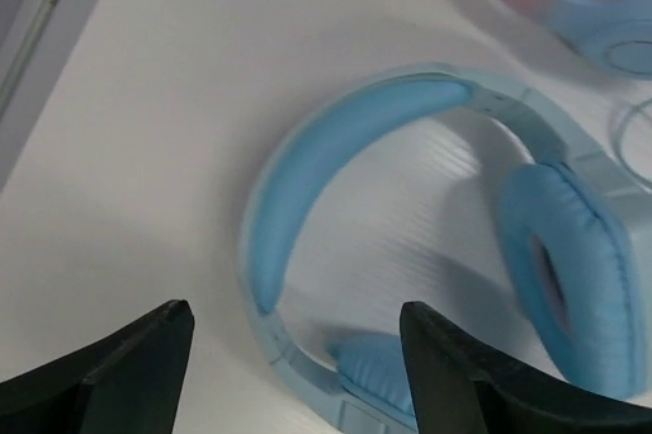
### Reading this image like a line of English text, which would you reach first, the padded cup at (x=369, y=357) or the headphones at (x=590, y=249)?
the padded cup

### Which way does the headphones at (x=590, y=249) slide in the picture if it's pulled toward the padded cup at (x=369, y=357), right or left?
left

